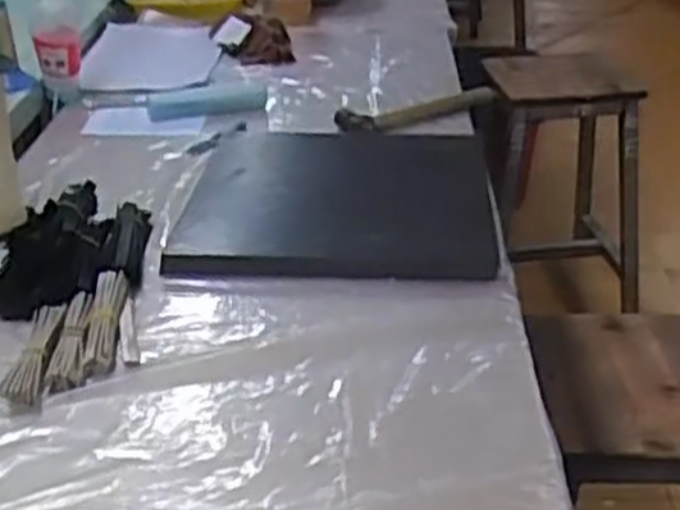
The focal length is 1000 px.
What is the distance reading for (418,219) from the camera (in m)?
0.962

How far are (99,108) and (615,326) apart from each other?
2.262 feet

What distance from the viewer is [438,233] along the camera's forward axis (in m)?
0.912

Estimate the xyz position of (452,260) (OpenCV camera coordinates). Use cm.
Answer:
(9.8, 0.5, 87.4)

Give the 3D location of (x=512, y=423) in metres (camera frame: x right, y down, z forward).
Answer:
(0.119, 0.116, 0.688)

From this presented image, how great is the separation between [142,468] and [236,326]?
17.5 cm

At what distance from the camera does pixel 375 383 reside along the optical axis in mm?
729

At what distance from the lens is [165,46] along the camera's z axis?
1516 millimetres

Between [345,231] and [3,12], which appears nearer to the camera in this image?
[345,231]

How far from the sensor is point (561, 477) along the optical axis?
63.9 cm

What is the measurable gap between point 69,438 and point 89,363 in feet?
0.245

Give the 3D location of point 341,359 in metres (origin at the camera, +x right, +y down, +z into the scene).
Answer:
(0.001, 0.079, 0.757)

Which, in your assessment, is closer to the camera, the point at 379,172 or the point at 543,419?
the point at 543,419

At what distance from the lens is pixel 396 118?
1185mm

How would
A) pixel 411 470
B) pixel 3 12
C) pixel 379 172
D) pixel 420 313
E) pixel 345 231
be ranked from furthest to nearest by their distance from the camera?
pixel 3 12
pixel 379 172
pixel 345 231
pixel 420 313
pixel 411 470

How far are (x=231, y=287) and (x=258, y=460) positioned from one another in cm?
22.1

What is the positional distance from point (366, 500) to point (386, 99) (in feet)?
2.422

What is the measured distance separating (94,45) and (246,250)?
2.586 ft

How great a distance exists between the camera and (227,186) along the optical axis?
0.998 metres

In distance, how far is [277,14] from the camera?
1.505m

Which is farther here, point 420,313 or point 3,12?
point 3,12

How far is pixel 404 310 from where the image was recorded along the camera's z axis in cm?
81.0

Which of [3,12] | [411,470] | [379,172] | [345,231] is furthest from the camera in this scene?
[3,12]
